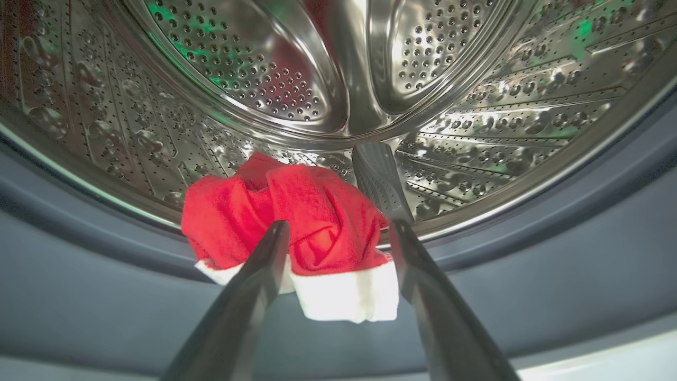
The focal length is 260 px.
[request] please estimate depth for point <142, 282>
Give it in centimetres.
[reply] Estimated at 14.2 centimetres.
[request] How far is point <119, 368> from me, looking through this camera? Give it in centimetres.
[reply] Roughly 11.0 centimetres from the viewpoint.
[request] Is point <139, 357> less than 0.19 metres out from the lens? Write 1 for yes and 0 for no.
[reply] 1
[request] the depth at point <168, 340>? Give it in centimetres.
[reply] It's 13.1 centimetres away.
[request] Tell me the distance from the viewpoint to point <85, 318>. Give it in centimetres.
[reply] 11.2 centimetres or so.
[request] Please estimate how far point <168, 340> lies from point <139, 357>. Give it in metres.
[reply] Just about 0.015 metres.
